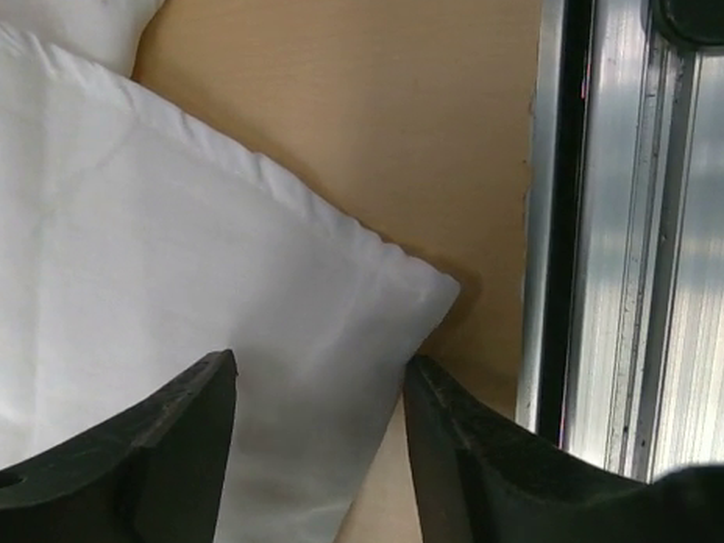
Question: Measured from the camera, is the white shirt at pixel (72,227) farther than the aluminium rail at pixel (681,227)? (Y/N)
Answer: Y

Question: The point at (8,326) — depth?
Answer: 0.169 meters

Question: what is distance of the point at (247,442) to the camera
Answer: 0.165 meters

